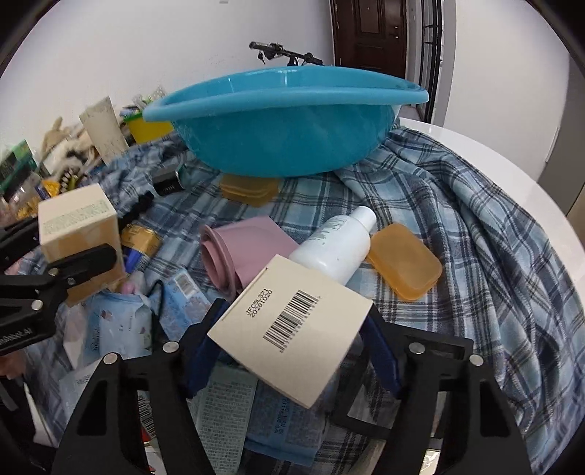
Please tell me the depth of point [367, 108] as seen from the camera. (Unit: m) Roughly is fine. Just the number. 0.15
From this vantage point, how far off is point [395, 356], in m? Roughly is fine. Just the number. 0.07
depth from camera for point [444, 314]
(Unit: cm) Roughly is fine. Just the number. 13
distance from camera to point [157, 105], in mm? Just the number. 190
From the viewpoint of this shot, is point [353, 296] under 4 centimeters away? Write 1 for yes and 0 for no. 0
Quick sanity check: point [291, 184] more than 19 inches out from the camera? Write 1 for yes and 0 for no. 0
